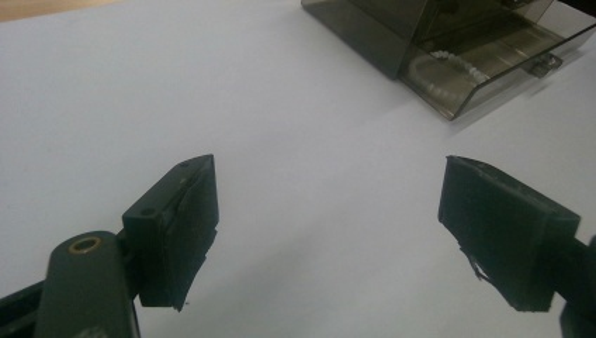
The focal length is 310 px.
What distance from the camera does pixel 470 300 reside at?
0.483 ft

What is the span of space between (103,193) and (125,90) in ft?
0.28

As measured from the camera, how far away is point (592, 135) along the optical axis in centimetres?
23.6

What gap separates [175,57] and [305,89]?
0.11 metres

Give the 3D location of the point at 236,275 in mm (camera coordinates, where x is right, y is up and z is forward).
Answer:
(-29, -49, 142)

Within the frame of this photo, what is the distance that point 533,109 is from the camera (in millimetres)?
249

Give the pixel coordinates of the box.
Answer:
[451,42]

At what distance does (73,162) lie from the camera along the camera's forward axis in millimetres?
169

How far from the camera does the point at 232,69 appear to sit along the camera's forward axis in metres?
0.24

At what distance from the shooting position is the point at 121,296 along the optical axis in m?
0.05

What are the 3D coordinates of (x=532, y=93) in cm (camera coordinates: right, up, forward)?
(20.4, 6.6, 26.3)

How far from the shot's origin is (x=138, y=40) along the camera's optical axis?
0.25 m

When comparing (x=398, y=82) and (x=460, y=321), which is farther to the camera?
(x=398, y=82)

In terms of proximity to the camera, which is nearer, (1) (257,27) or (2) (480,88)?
(2) (480,88)

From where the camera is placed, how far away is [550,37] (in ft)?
1.08

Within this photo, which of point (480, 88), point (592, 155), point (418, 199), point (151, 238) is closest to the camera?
point (151, 238)

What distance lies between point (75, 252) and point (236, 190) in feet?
0.36

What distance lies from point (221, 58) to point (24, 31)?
15.3 centimetres
